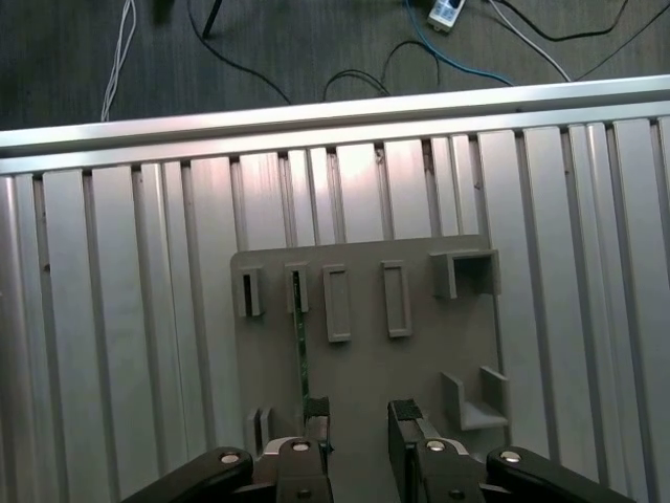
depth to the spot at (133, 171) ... 34.1 centimetres
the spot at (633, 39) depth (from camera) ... 124.6 centimetres
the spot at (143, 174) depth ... 33.5 centimetres
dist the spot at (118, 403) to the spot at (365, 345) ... 20.2 centimetres
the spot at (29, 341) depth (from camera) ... 32.7 centimetres
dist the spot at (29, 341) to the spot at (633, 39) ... 164.6 centimetres
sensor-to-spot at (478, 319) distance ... 33.4 centimetres
